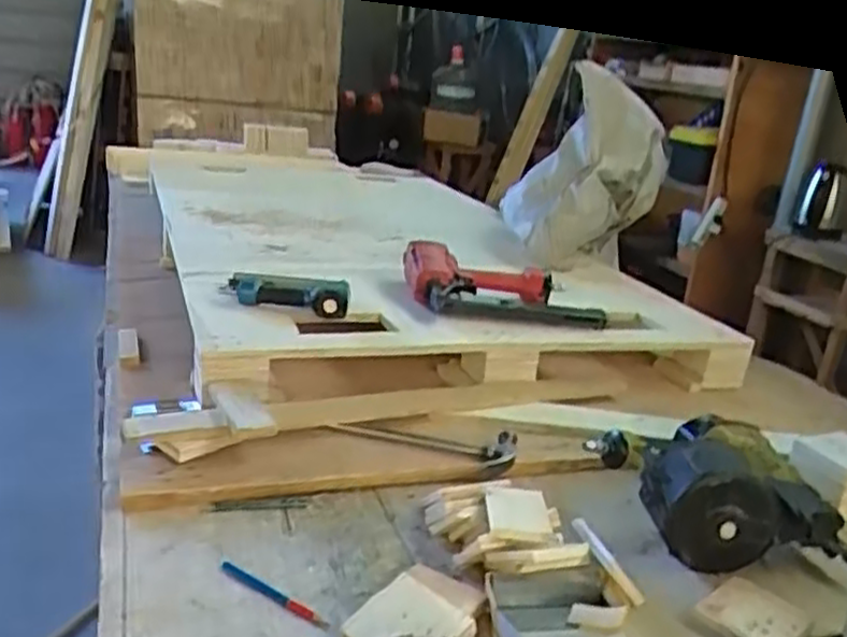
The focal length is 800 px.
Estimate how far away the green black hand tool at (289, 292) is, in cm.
123.2
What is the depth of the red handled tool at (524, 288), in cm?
136.5
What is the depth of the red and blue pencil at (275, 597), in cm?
75.7
